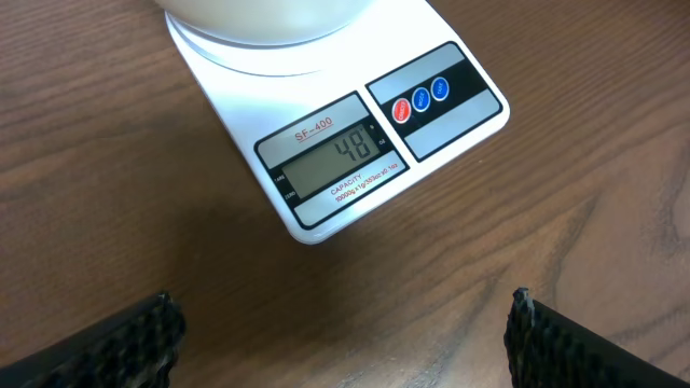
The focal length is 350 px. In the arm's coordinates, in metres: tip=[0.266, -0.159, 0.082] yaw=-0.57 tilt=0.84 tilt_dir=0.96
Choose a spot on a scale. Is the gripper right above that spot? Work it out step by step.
Scale: pixel (233, 97)
Going straight down, the gripper lands at: (336, 326)
Error right in the image: about -0.061 m
Error up in the image: about 0.117 m
Image right, in the arm's axes = (cos(yaw), sin(yaw)) = (cos(-0.57), sin(-0.57)) = (0.842, -0.540)
Image up, in the arm's axes = (-sin(yaw), cos(yaw)) = (0.540, 0.842)
Move = error right * image right + error up * image up = -0.061 * (0.842, -0.540) + 0.117 * (0.540, 0.842) = (0.012, 0.131) m
New position = tip + move = (0.266, -0.159) + (0.012, 0.131) = (0.278, -0.028) m
Distance to move = sqrt(0.012^2 + 0.131^2) = 0.132 m
Lined up (within 0.02 m)? 0.132 >= 0.02, so no
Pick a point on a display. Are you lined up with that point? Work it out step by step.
Display: pixel (335, 162)
Going straight down, the gripper lands at: (336, 326)
Error right in the image: about -0.003 m
Error up in the image: about 0.082 m
Image right, in the arm's axes = (cos(yaw), sin(yaw)) = (cos(-0.57), sin(-0.57)) = (0.842, -0.540)
Image up, in the arm's axes = (-sin(yaw), cos(yaw)) = (0.540, 0.842)
Move = error right * image right + error up * image up = -0.003 * (0.842, -0.540) + 0.082 * (0.540, 0.842) = (0.042, 0.071) m
New position = tip + move = (0.266, -0.159) + (0.042, 0.071) = (0.308, -0.088) m
Distance to move = sqrt(0.042^2 + 0.071^2) = 0.082 m
Lined up (within 0.02 m)? 0.082 >= 0.02, so no
